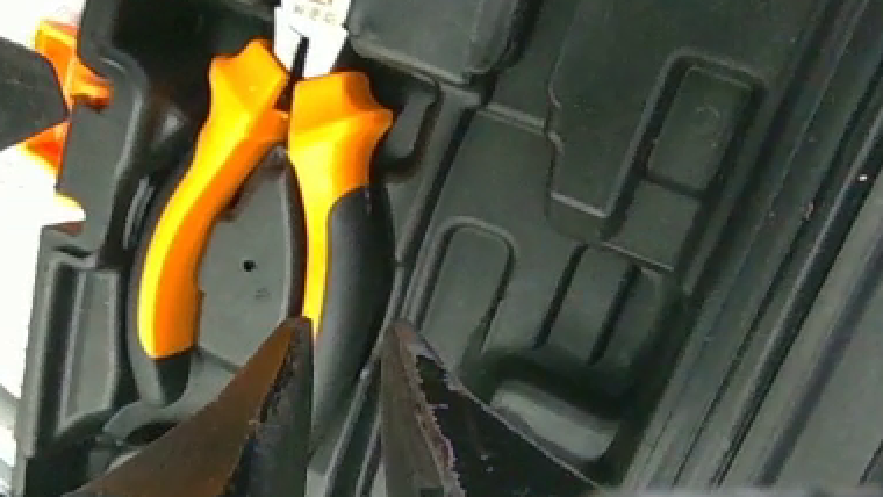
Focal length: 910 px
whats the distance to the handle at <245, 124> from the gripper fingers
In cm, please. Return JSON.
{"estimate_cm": 6}

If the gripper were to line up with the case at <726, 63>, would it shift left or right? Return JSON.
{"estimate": "right"}

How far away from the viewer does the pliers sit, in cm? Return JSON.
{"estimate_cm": 19}

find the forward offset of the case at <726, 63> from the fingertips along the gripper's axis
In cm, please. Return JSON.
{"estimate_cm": 4}

